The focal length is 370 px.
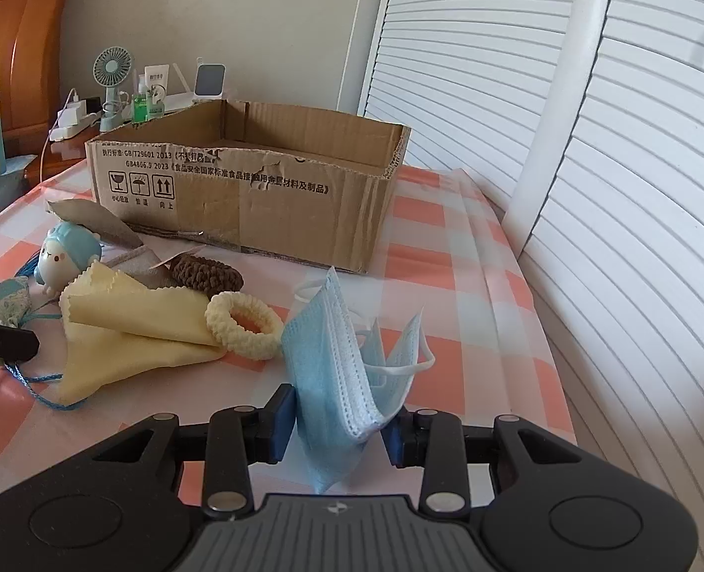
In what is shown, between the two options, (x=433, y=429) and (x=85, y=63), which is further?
(x=85, y=63)

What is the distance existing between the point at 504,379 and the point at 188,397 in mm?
183

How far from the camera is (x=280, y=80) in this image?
94.3 centimetres

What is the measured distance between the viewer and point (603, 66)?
26.0 cm

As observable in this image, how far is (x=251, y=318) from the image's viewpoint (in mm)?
203

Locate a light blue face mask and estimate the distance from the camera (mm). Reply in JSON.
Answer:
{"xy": [340, 356], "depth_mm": 121}

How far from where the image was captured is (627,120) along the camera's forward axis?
250 mm

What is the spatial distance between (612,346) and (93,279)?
0.414m

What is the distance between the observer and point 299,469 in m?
0.149

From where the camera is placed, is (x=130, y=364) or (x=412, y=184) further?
(x=412, y=184)

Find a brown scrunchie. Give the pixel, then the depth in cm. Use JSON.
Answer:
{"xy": [206, 276], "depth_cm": 20.3}

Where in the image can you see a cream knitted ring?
(243, 326)

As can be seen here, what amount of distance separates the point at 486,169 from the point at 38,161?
0.855 metres

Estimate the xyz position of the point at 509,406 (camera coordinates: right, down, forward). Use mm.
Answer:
(93, 69, 196)

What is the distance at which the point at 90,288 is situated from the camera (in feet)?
0.562

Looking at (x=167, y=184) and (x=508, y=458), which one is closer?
(x=508, y=458)

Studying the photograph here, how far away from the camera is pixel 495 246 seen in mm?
356

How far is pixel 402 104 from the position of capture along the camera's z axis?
0.769 meters

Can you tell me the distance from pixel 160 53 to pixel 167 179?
2.855 feet

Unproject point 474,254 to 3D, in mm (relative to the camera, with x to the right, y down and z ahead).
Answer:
(115, -31, 335)
